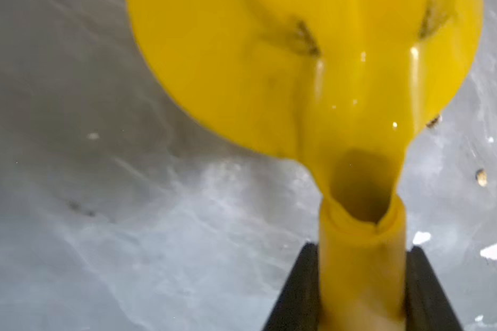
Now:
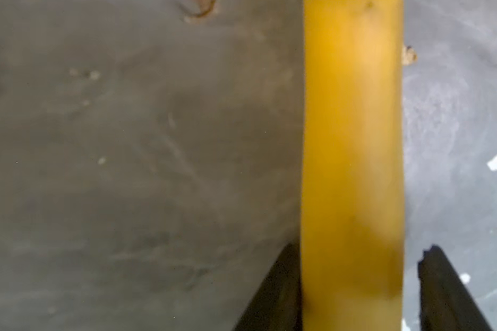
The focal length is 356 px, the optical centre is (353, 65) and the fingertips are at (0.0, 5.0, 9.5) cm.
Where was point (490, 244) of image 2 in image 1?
[462, 298]
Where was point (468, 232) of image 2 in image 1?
[456, 286]
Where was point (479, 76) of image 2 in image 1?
out of view
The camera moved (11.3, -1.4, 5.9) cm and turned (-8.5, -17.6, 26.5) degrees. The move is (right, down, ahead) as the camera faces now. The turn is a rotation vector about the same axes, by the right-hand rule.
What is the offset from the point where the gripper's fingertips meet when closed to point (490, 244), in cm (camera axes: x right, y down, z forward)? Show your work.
Same point in image 1: (462, 298)
Lens distortion: small
Corrected for the turn = (462, 298) rotated by (8.5, 17.6, -26.5) degrees = (680, 162)
Disparity in x = 680 − 490 = 190 px
Pixels from centre = 680 − 353 = 327 px
Depth = (focal length × move right − pixels from centre × move ahead) ÷ disparity = (356 × 11.3 − 327 × 5.9) ÷ 190 = (4022.8 − 1929.3) ÷ 190 = 2093.5 ÷ 190 = 11.0 cm
Right of the camera ≈ 4.2 cm
Down from the camera ≈ 5.2 cm
Offset = (right, down, depth) − fingertips = (4.2, 5.2, 11.0) − (0.0, 5.0, 9.5) = (4.2, 0.2, 1.5) cm
Between the fingers? maybe
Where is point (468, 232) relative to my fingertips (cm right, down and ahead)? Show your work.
Same point in image 1: (456, 286)
Lens distortion: small
Corrected for the turn = (456, 286) rotated by (8.5, 17.6, -26.5) degrees = (667, 153)
Disparity in x = 667 − 468 = 199 px
Pixels from centre = 667 − 353 = 314 px
Depth = (focal length × move right − pixels from centre × move ahead) ÷ disparity = (356 × 11.3 − 314 × 5.9) ÷ 199 = (4022.8 − 1852.6) ÷ 199 = 2170.2 ÷ 199 = 10.9 cm
Right of the camera ≈ 3.5 cm
Down from the camera ≈ 4.8 cm
Offset = (right, down, depth) − fingertips = (3.5, 4.8, 10.9) − (0.0, 5.0, 9.5) = (3.5, -0.2, 1.4) cm
Between the fingers? maybe
